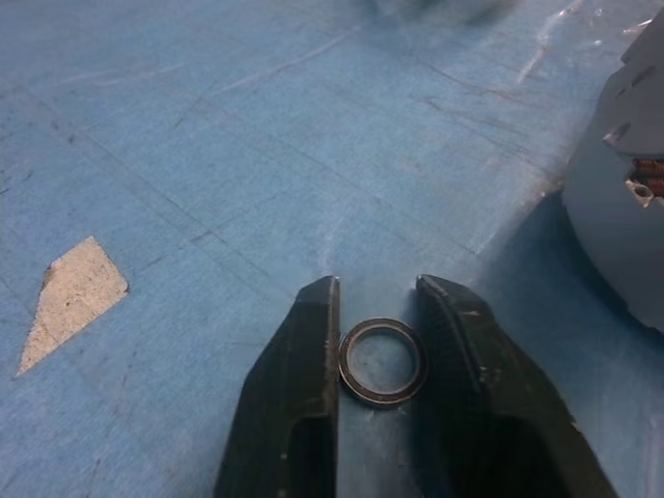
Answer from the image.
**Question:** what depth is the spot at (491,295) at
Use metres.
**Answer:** 0.104 m

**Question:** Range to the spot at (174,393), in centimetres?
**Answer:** 9.5 cm

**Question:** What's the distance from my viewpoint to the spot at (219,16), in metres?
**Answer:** 0.196 m

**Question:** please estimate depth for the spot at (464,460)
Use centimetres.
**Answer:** 7.0 cm

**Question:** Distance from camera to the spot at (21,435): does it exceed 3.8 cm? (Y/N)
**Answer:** Y

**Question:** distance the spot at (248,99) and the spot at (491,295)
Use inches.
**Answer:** 4.5 in

